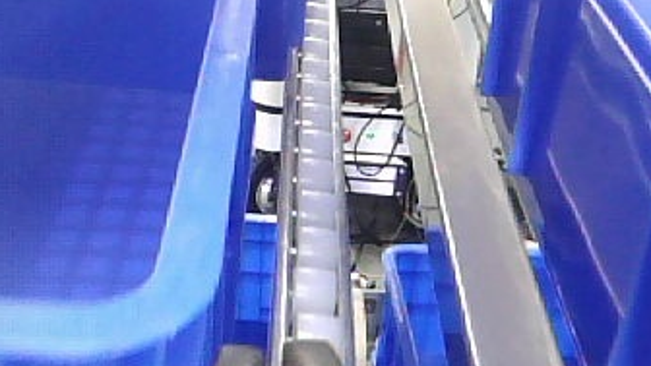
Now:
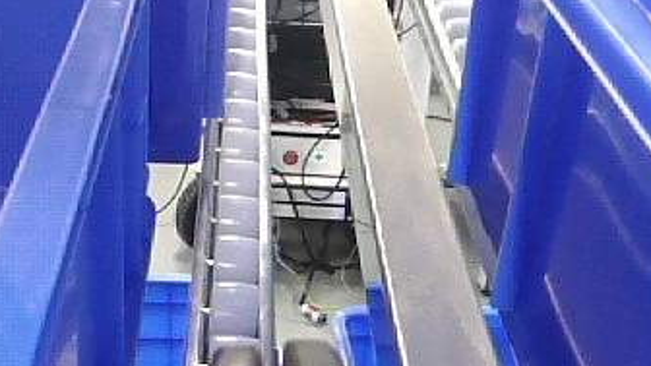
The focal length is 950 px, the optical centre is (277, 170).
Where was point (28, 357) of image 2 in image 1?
[240, 86]
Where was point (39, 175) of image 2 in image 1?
[226, 16]
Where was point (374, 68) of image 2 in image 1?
[425, 13]
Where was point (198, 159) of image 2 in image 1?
[284, 81]
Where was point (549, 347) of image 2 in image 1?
[549, 197]
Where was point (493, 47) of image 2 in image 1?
out of view
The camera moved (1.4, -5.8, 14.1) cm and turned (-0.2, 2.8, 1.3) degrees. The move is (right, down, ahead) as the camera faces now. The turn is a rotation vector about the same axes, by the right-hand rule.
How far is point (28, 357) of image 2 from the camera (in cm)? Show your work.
Match in image 1: (240, 86)
Lens distortion: small
Corrected for the turn = (240, 86) rotated by (0.2, -2.8, -1.3) degrees = (191, 84)
Shift in y = 84 − 357 = -273 px
Pixels from centre = 84 − 170 = -86 px
Depth = (focal length × move down − pixels from centre × move ahead) / shift = (950 × (-5.8) − (-86) × 14.1) / (-273) = (-5510 − (-1212.6)) / (-273) = -4297.4 / (-273) = 15.7 cm
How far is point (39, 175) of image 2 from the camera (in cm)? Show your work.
Match in image 1: (226, 16)
Lens distortion: small
Corrected for the turn = (226, 16) rotated by (0.2, -2.8, -1.3) degrees = (176, 14)
Shift in y = 14 − 175 = -161 px
Pixels from centre = 14 − 170 = -156 px
Depth = (focal length × move down − pixels from centre × move ahead) / shift = (950 × (-5.8) − (-156) × 14.1) / (-161) = (-5510 − (-2199.6)) / (-161) = -3310.4 / (-161) = 20.6 cm
